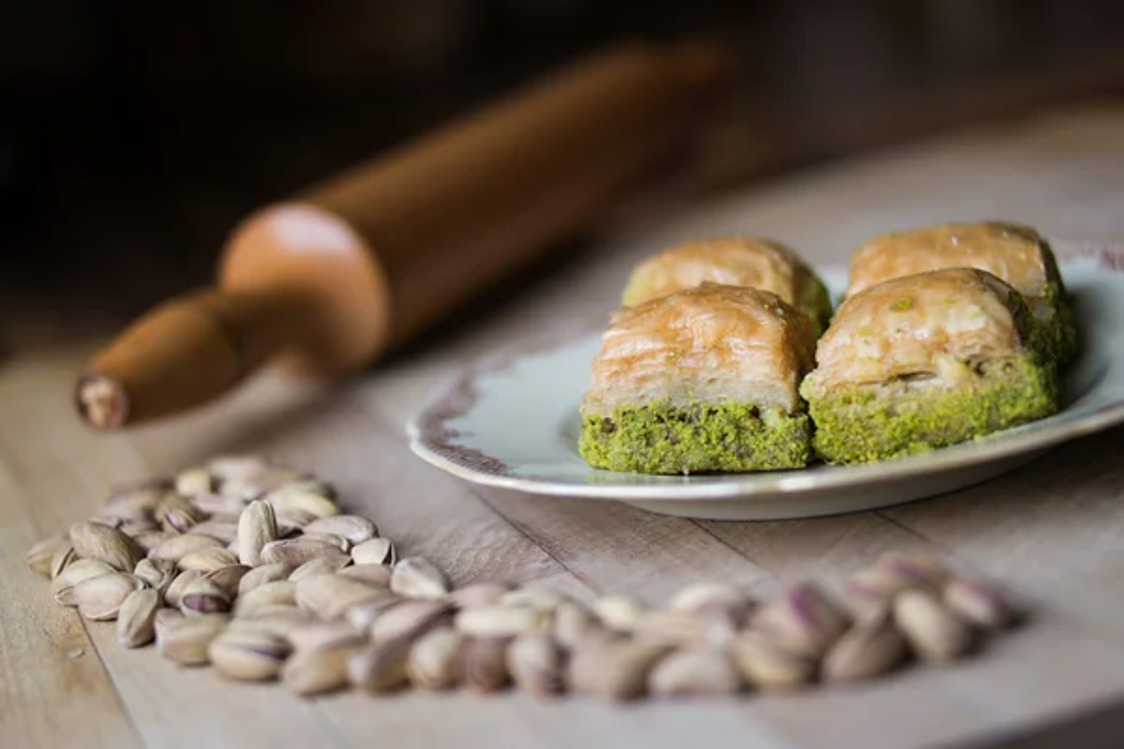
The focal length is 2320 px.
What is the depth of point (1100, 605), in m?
0.45
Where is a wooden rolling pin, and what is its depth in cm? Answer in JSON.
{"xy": [401, 236], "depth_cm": 70.5}
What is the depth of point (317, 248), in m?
0.70
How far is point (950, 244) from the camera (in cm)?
53.4
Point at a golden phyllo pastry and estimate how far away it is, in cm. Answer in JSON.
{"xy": [926, 367], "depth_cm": 49.0}
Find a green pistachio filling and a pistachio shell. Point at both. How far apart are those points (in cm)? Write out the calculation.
Green pistachio filling: at (930, 412), depth ≈ 49.1 cm
Pistachio shell: at (334, 594), depth ≈ 49.4 cm
Offset in the image plane ≈ 13.2 cm
Depth offset = 49.4 - 49.1 = 0.3 cm
Straight-line distance = √(offset in the image plane² + depth offset²) = √(13.2² + 0.3²) = 13.2 cm
